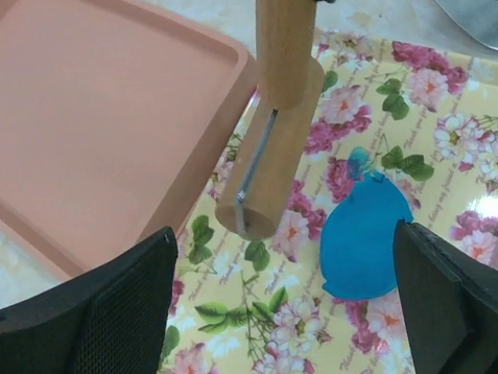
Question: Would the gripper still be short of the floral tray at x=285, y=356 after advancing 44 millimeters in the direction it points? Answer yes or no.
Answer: No

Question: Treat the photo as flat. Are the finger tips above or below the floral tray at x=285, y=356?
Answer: Above

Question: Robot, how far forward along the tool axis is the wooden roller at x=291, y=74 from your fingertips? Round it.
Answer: 0.07 meters

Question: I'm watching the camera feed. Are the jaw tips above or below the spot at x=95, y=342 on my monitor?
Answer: Above

